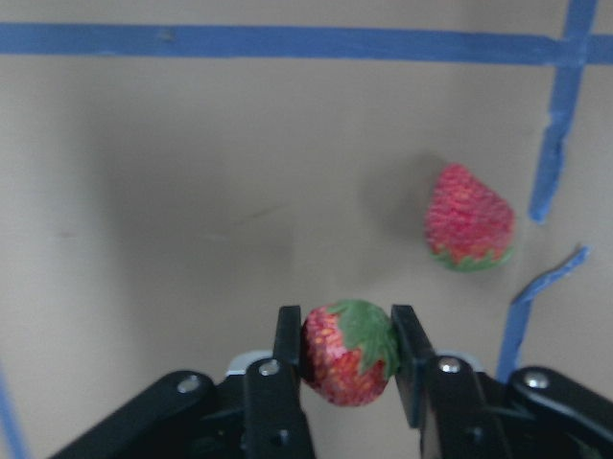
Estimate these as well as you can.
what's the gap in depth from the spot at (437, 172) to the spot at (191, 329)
The gap is 2.6 centimetres.
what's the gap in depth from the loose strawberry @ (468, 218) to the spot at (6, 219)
The gap is 2.5 centimetres.
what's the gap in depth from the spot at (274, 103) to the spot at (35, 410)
The gap is 5.3 centimetres.
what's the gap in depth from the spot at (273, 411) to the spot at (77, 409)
The gap is 12.0 centimetres.
